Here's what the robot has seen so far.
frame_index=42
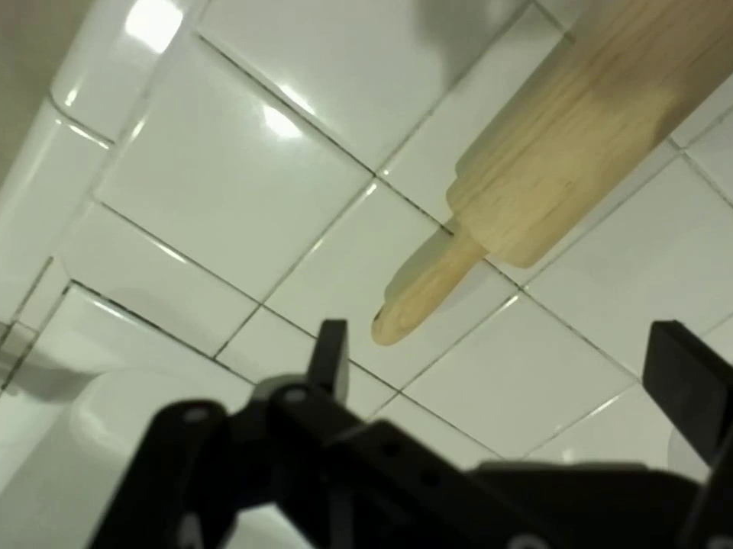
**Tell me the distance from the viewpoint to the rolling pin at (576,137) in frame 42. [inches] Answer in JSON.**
{"estimate_in": 8.8}

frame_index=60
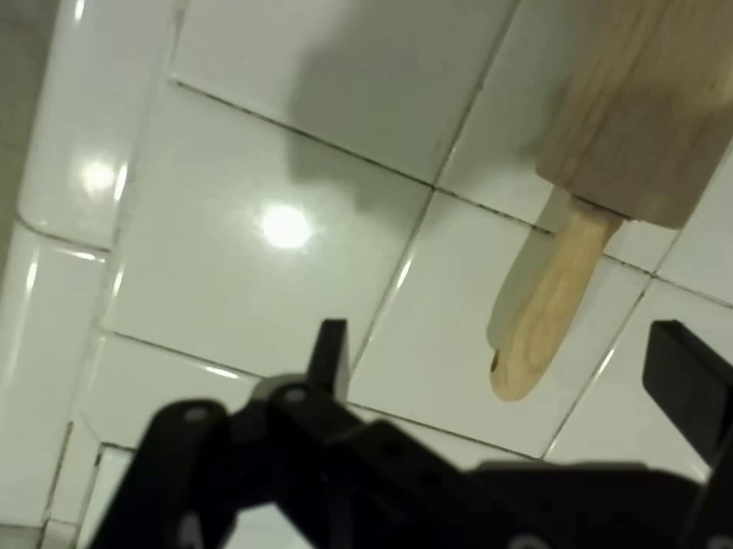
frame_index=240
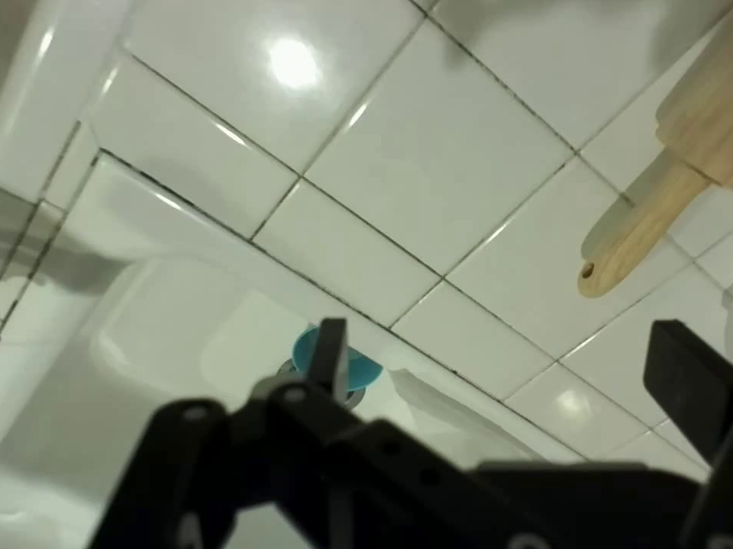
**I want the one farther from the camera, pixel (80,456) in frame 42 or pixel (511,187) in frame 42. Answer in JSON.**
{"estimate": "pixel (80,456) in frame 42"}

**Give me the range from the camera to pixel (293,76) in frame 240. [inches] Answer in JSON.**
{"estimate_in": 11.6}

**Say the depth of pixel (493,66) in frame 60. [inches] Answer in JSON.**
{"estimate_in": 8.5}

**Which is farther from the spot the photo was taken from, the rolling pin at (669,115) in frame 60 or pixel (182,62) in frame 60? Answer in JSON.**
{"estimate": "pixel (182,62) in frame 60"}

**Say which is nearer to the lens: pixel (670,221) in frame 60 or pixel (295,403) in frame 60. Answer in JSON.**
{"estimate": "pixel (295,403) in frame 60"}

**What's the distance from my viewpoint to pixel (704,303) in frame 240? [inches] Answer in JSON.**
{"estimate_in": 14.2}

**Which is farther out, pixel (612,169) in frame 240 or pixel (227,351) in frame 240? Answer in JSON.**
{"estimate": "pixel (227,351) in frame 240"}

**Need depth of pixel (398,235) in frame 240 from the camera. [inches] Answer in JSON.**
{"estimate_in": 13.6}

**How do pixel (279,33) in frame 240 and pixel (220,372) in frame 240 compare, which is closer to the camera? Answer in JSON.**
{"estimate": "pixel (279,33) in frame 240"}

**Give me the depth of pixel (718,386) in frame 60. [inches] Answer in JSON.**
{"estimate_in": 4.8}

